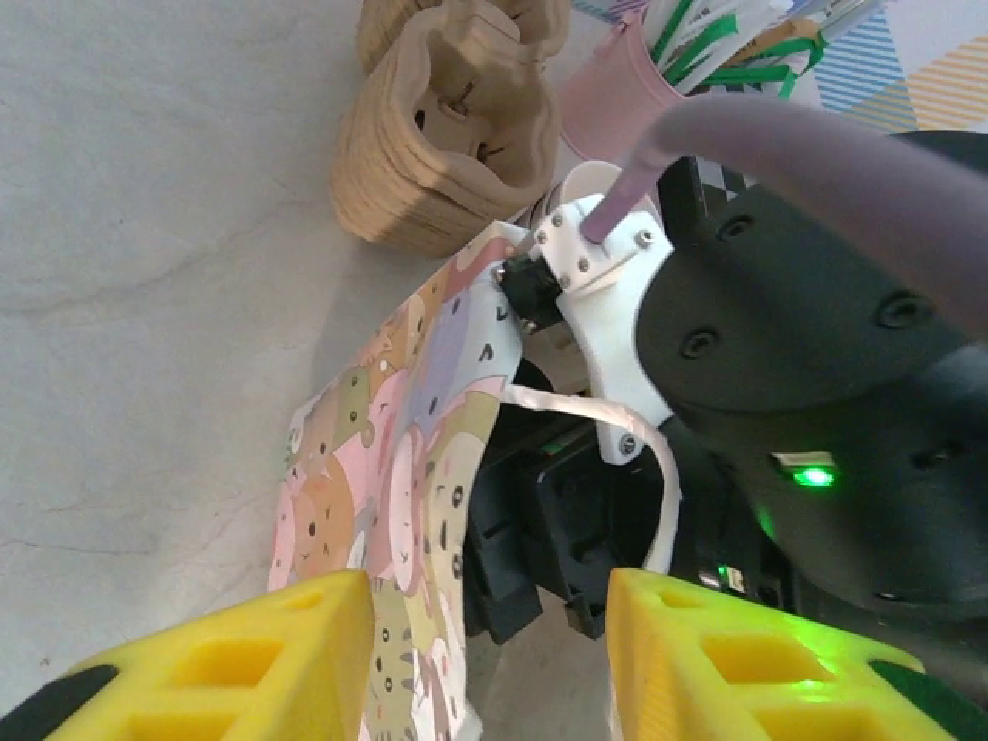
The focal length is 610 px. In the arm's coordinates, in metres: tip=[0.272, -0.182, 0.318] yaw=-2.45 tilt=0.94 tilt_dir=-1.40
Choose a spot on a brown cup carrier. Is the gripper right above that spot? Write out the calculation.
Brown cup carrier: pixel (448, 138)
Going straight down, the gripper lands at: (177, 582)
Gap right in the image ≈ 0.100 m
Gap up in the image ≈ 0.260 m
Image right, in the arm's axes = (cos(yaw), sin(yaw)) = (cos(-2.45), sin(-2.45)) = (-0.770, -0.638)
Image up, in the arm's axes = (-sin(yaw), cos(yaw)) = (0.638, -0.770)
Move = gap right × image right + gap up × image up = 0.100 × (-0.770, -0.638) + 0.260 × (0.638, -0.770) = (0.089, -0.264) m
New position = tip + move = (0.272, -0.182) + (0.089, -0.264) = (0.361, -0.446) m
Distance to move = √(0.089² + (-0.264)²) = 0.279 m
Lined up (within 0.02 m)? 0.279 ≥ 0.02, so no
